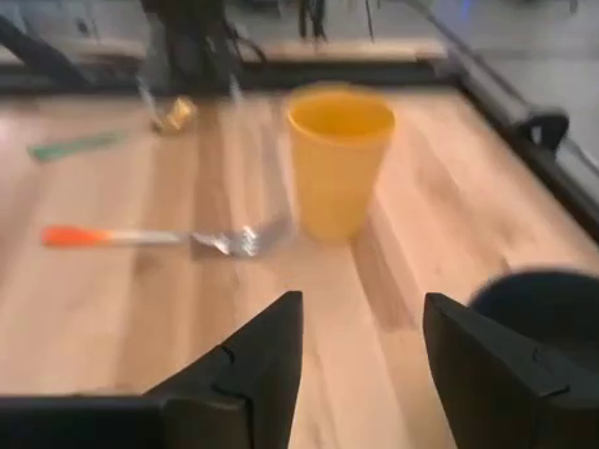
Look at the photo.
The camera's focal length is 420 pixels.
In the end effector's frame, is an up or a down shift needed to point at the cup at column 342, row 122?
up
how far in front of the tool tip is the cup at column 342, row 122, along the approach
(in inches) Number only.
10.0
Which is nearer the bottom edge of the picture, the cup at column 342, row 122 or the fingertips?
the fingertips
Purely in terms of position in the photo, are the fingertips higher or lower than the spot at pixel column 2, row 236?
lower
